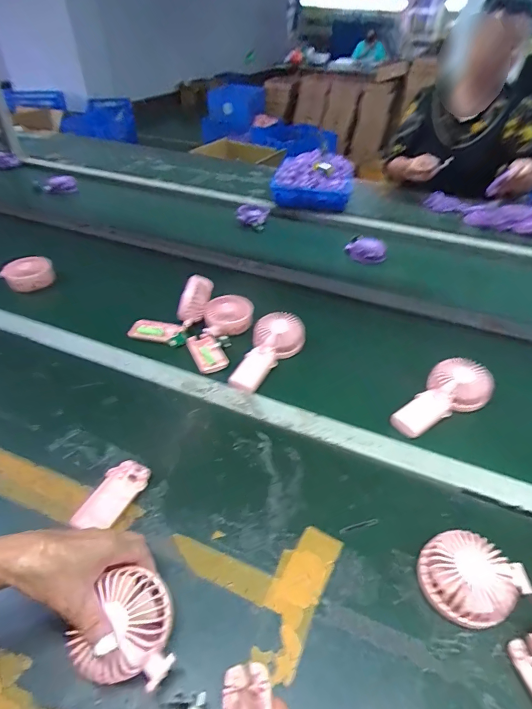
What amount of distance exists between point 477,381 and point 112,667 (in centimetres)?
59.6

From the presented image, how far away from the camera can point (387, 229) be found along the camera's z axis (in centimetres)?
112.9

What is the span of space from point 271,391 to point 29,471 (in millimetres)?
361

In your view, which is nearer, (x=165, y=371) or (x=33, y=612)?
(x=33, y=612)

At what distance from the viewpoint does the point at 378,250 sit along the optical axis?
3.409ft

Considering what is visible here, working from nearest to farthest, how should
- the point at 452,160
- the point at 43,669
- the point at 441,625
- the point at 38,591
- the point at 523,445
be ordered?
the point at 38,591 < the point at 43,669 < the point at 441,625 < the point at 523,445 < the point at 452,160

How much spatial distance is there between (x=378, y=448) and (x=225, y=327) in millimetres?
354

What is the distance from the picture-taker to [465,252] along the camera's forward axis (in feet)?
3.536

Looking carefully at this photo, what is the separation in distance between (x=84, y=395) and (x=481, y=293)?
993 millimetres

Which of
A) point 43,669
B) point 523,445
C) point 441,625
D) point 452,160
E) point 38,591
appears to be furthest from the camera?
point 452,160

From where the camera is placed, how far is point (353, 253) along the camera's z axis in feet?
3.493

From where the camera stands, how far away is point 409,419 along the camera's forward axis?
59.3 cm

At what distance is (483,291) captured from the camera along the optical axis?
3.418ft

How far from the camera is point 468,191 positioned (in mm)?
1510

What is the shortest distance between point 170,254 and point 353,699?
1005mm

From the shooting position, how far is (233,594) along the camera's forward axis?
41.1 cm

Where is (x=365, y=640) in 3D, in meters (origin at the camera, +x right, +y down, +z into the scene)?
(0.099, 0.285, 0.386)

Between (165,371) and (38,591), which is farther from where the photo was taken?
(165,371)

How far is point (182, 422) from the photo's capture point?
0.587 m

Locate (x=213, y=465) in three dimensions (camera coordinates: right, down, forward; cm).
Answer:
(-7.2, 15.3, 53.6)

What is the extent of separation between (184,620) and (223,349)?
0.414 meters

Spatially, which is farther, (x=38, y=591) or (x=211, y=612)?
(x=211, y=612)

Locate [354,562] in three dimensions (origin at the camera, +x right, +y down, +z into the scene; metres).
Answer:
(0.101, 0.239, 0.444)
